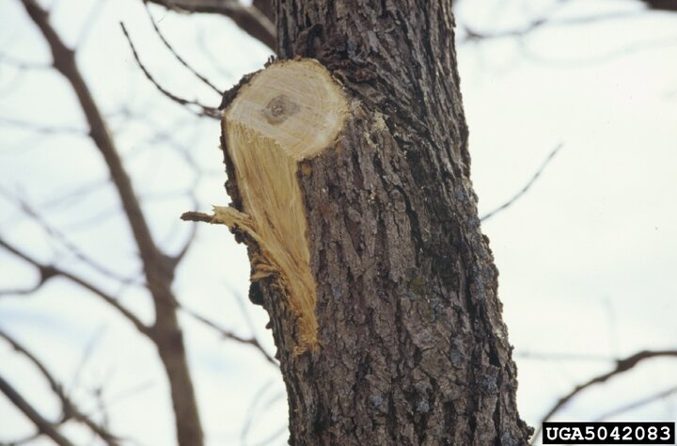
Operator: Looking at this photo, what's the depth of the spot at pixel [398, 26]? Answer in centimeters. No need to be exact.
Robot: It's 105cm away.
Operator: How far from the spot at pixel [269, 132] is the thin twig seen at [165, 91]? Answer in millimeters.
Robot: 252mm
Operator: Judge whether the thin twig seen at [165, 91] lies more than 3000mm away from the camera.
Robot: no
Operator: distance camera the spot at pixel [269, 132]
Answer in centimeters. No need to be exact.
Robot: Maybe 97cm.
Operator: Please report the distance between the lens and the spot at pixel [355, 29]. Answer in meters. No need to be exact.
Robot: Somewhere near 1.04m.
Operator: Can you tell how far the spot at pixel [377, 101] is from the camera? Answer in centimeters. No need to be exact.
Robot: Somewhere near 98cm.
